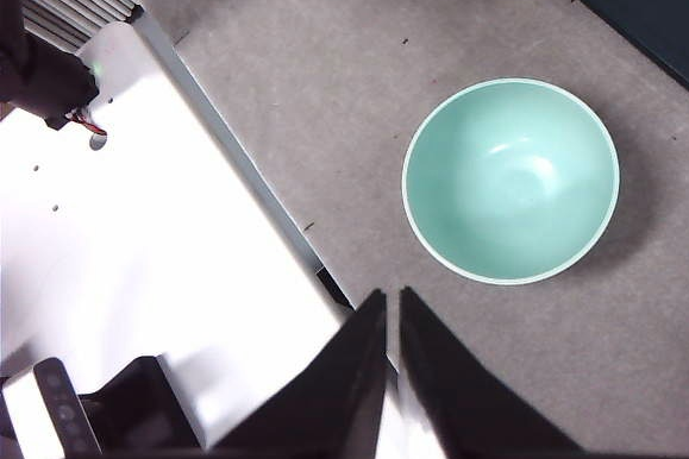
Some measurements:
Suppose I mirror this picture across its horizontal axis. Would the mint green bowl at (512, 170) then appear on the right or left?
=> right
Moving the mint green bowl at (512, 170) the greatest distance sideways to touch a side border, which border, left or right, would it touch?
=> left
